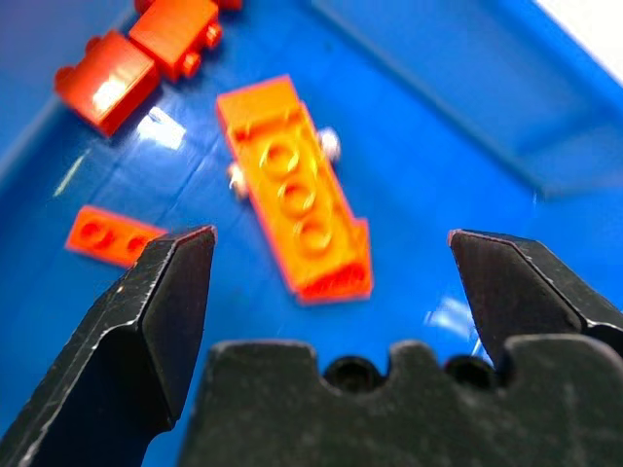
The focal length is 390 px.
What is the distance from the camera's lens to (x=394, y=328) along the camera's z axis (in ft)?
0.54

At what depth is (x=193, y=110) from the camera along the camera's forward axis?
0.490ft

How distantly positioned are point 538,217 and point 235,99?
0.15 m

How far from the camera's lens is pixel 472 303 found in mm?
95

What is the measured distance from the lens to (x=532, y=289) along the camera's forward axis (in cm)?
6.9

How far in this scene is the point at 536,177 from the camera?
180mm

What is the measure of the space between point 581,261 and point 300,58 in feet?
0.48

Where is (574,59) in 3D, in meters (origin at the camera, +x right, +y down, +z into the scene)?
(0.092, -0.059, 0.130)

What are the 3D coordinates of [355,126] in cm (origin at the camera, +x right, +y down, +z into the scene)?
(2.2, -4.7, 16.9)

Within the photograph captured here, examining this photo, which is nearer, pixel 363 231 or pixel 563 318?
pixel 563 318

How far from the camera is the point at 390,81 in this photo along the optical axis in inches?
6.81

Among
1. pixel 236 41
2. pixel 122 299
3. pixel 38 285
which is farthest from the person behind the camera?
pixel 236 41

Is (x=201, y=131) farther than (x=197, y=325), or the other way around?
(x=201, y=131)

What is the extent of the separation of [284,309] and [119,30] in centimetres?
12.0

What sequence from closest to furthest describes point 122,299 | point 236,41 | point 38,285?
point 122,299
point 38,285
point 236,41

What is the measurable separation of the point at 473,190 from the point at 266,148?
10.6 cm

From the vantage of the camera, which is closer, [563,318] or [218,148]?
[563,318]

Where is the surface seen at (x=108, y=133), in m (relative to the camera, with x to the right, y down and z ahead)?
(-0.070, -0.035, 0.134)

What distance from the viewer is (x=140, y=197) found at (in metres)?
0.14

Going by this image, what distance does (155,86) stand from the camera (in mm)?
144

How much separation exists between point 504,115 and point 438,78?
0.03 m

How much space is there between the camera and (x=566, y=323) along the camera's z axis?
0.06 metres

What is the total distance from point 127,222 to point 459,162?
0.15m
